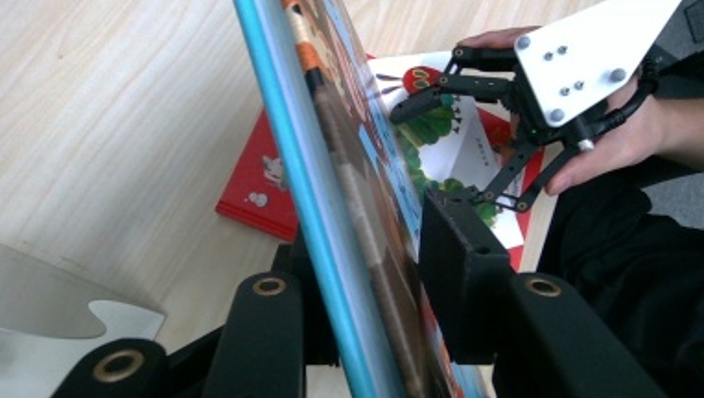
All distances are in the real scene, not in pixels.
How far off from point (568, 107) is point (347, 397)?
24.1 cm

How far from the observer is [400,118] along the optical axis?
30.7cm

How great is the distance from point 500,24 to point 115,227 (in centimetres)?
39.4

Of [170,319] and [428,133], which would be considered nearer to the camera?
[170,319]

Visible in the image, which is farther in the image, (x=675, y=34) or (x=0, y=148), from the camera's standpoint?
(x=675, y=34)

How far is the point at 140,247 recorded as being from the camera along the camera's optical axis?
0.277m

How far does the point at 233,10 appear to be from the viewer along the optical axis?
33.4cm

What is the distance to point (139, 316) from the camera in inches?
10.50

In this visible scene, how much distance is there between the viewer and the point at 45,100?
0.282 metres

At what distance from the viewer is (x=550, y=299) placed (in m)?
0.069

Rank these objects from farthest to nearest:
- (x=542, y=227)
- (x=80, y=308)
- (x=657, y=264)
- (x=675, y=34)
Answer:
(x=675, y=34) → (x=657, y=264) → (x=542, y=227) → (x=80, y=308)

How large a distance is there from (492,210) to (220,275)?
217mm

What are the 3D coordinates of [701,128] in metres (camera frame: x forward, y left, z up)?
(0.301, -0.262, 0.053)

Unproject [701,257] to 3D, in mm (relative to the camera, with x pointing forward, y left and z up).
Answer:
(408, -354, -59)

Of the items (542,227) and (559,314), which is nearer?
(559,314)

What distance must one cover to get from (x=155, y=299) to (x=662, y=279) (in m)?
0.451

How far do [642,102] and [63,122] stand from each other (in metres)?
0.389

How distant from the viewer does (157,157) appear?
0.293 meters

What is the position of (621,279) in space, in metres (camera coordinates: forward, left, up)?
(0.413, -0.277, -0.082)

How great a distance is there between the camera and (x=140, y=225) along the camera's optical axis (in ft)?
0.920

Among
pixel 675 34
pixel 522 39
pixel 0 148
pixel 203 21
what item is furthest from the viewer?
pixel 675 34

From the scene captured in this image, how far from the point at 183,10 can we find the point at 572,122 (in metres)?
0.305

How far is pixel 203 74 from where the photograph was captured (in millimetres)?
316
